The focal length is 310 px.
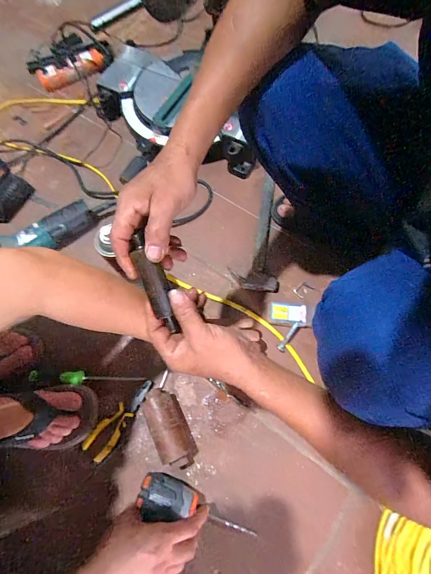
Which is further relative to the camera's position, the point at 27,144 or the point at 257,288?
the point at 27,144

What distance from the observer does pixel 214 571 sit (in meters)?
0.504

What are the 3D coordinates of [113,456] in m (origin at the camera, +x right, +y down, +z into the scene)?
(-0.190, 0.316, 0.568)

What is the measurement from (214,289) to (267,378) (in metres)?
0.355

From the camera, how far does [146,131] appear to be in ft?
2.743

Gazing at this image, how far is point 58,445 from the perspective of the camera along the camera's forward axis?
0.558 metres

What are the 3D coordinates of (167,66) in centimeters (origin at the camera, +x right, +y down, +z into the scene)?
(-12.5, -58.2, 80.8)

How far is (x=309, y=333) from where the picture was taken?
62.2 cm

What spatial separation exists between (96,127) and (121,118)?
7.7 cm

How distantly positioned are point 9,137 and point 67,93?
23.2 centimetres

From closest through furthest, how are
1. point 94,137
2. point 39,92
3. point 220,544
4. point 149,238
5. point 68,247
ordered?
1. point 149,238
2. point 220,544
3. point 68,247
4. point 94,137
5. point 39,92

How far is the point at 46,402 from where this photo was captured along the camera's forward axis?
1.808 feet

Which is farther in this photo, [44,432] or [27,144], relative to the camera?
[27,144]

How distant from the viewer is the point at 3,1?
114.9 centimetres

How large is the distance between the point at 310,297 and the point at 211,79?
0.455 metres

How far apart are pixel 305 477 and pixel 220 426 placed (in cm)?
16.8

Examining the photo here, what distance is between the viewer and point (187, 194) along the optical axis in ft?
1.050

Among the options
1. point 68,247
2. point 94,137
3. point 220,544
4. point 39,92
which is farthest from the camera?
point 39,92

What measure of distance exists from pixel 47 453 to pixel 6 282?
387mm

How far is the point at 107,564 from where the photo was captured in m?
0.394

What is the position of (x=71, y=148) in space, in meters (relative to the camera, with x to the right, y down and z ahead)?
(-0.386, -0.371, 0.820)

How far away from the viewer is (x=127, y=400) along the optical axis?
23.23 inches

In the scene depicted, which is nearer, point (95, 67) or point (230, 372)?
point (230, 372)
